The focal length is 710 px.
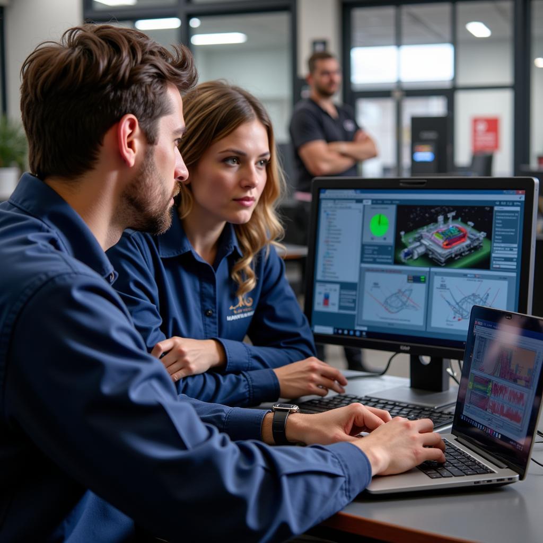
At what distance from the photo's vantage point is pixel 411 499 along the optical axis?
986 millimetres

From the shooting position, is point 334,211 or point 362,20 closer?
point 334,211

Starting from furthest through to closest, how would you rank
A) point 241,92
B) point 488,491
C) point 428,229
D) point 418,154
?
1. point 418,154
2. point 241,92
3. point 428,229
4. point 488,491

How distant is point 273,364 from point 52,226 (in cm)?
77

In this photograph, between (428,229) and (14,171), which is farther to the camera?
(14,171)

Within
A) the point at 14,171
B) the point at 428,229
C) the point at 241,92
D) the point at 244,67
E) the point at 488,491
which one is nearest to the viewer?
the point at 488,491

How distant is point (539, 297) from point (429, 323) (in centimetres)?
31

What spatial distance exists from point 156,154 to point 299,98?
6705mm

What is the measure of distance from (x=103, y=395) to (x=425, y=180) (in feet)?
3.04

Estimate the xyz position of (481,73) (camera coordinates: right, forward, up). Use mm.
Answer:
(2158, 7309, 2032)

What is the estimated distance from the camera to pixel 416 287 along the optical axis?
147 cm

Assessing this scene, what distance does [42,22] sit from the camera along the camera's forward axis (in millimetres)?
8375

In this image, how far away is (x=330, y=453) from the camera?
3.11ft

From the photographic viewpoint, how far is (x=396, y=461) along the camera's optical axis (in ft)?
3.34

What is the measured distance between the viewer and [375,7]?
24.5 feet

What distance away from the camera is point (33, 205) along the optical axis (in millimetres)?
952

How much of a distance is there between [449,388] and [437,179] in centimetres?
48

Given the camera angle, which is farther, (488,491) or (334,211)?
(334,211)

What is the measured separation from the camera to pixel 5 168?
23.7 ft

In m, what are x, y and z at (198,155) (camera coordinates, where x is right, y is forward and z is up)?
(-0.17, 1.67, 0.27)

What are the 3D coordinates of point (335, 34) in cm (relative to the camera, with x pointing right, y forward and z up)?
(67, 743, 248)

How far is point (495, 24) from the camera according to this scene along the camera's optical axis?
725 cm

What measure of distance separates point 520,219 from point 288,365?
0.57 m
